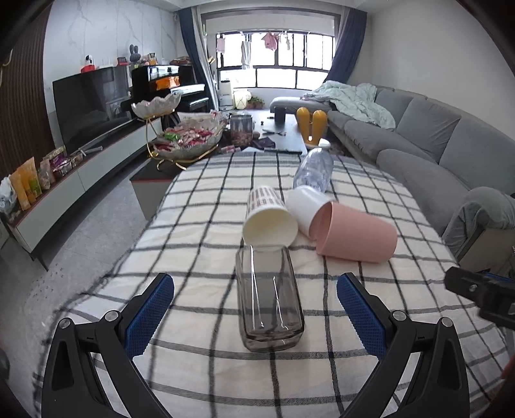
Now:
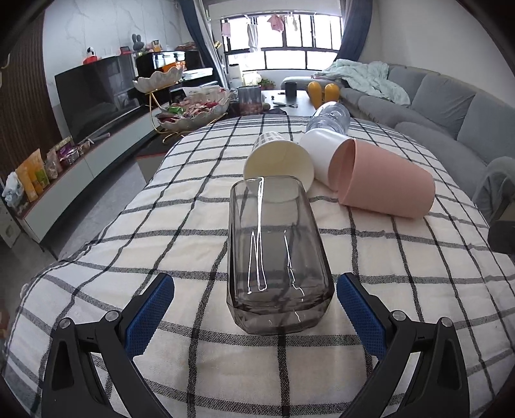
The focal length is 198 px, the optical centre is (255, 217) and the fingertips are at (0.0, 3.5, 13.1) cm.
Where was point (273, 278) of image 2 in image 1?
[266, 313]
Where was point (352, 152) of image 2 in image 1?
[329, 214]
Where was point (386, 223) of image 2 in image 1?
[354, 268]
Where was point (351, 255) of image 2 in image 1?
[322, 295]
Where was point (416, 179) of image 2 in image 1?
[381, 233]
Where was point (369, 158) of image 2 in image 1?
[342, 219]
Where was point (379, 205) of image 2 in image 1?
[349, 254]
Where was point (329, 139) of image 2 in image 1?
[312, 199]
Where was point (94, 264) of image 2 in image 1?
[113, 297]
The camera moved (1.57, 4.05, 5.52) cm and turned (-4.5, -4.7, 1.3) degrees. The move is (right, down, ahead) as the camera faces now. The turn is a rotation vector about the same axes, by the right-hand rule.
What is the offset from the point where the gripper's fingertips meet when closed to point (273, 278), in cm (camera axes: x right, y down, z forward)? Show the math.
In image 1: (266, 313)
Lens distortion: too large to triangulate
Estimated depth ≈ 8.8 cm
Right of the camera = (x - centre x) · depth / focal length = (273 - 255) · 8.8 / 198 = 0.8 cm
Down from the camera = (y - centre y) · depth / focal length = (278 - 217) · 8.8 / 198 = 2.7 cm
From the fingertips = (right, down, depth) - fingertips = (0.8, 2.7, 8.8) - (0.0, 3.5, 13.1) = (0.8, -0.8, -4.3) cm
Would closing now pinch that exact spot? maybe
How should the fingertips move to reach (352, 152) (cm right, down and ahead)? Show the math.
In image 1: (329, 214)
Lens distortion: too large to triangulate
Estimated depth ≈ 18.3 cm
Right of the camera ≈ 10.4 cm
Down from the camera ≈ -6.9 cm
From the fingertips = (right, down, depth) - fingertips = (10.4, -6.9, 18.3) - (0.0, 3.5, 13.1) = (10.4, -10.4, 5.2) cm
Would closing now pinch that exact spot? no
